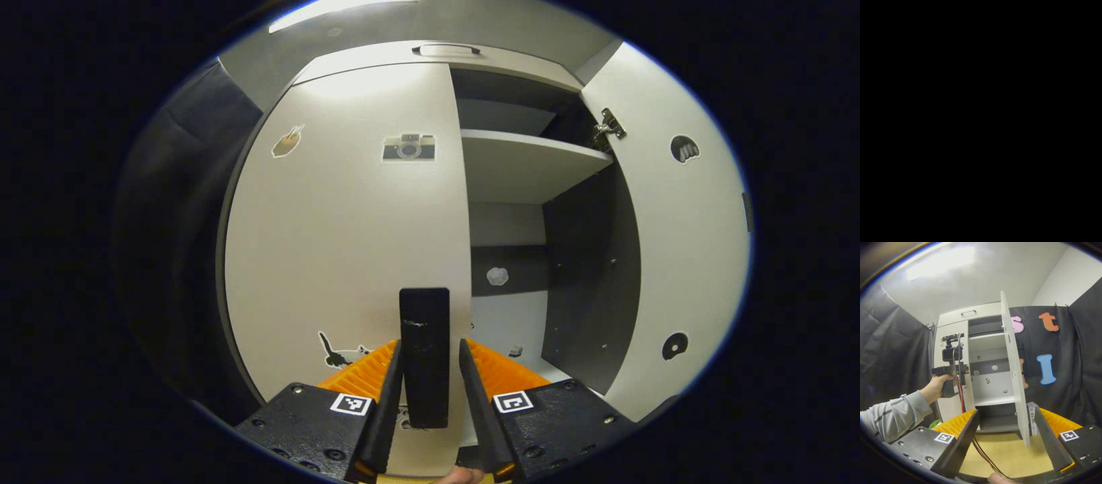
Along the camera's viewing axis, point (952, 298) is 181.1 centimeters out.
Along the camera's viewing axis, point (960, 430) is 9.1 centimeters out.
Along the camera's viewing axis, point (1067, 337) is 72.5 centimeters out.
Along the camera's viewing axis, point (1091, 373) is 54.3 centimeters out.
